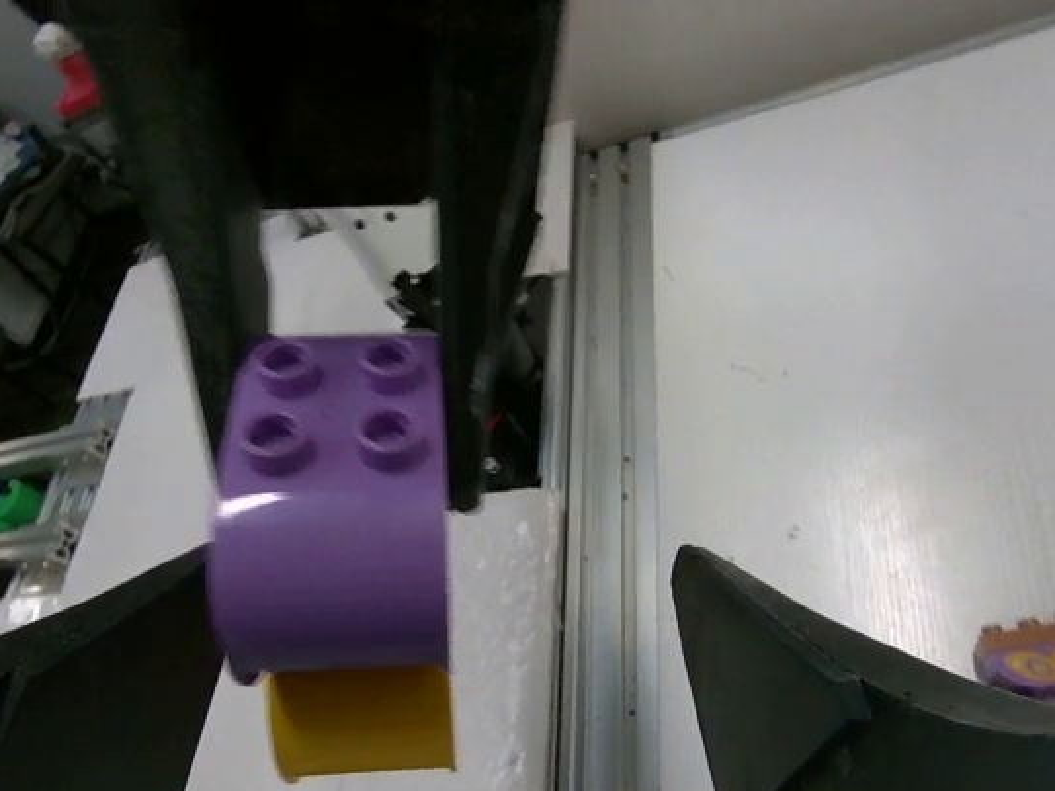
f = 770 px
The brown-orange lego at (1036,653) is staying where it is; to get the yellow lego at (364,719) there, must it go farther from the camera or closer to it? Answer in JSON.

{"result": "farther"}

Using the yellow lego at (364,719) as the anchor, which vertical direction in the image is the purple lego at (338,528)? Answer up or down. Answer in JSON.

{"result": "up"}

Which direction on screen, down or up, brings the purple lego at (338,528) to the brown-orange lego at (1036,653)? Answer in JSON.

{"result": "down"}

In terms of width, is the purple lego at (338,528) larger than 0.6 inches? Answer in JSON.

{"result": true}

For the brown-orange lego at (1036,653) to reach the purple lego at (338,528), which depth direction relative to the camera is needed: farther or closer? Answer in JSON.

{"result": "closer"}

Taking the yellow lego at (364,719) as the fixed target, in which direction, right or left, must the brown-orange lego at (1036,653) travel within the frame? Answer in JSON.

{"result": "left"}

